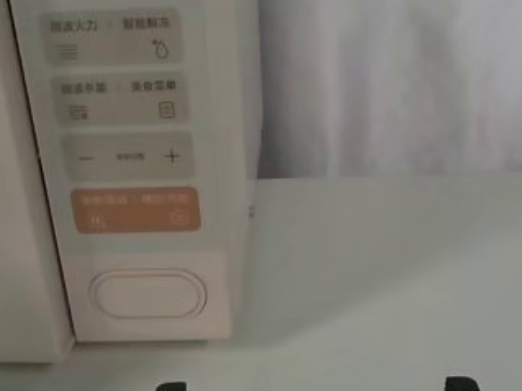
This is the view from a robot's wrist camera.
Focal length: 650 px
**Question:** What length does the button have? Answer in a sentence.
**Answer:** In real life, the button is about 0.054 m long.

